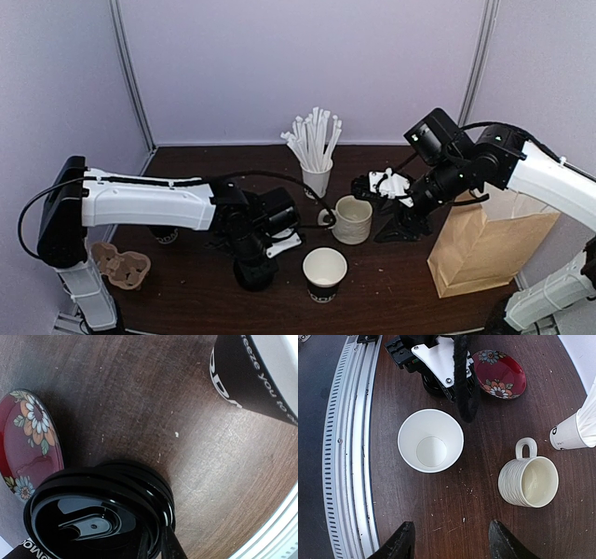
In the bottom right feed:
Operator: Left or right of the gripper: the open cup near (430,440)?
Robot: It's left for the open cup near (430,440).
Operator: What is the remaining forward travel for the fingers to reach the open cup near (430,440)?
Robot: Roughly 9.0 in ahead of the tips.
